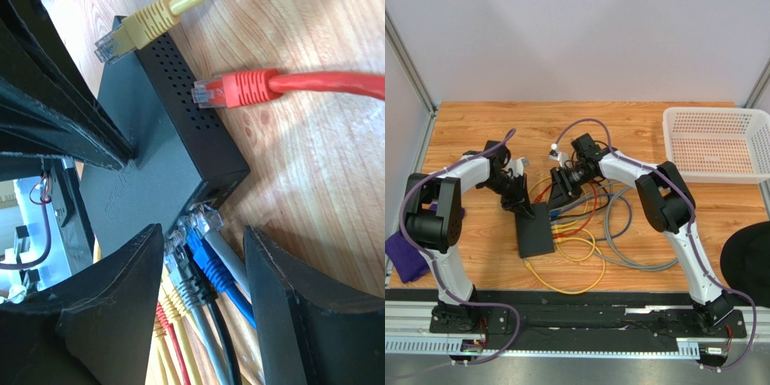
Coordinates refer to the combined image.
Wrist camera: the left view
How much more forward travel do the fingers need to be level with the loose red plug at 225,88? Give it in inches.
~1.3 inches
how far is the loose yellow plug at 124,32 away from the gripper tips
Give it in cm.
~9.2 centimetres
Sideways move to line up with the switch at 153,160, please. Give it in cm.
left: 2.6 centimetres
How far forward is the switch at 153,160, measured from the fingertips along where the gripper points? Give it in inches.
~1.3 inches
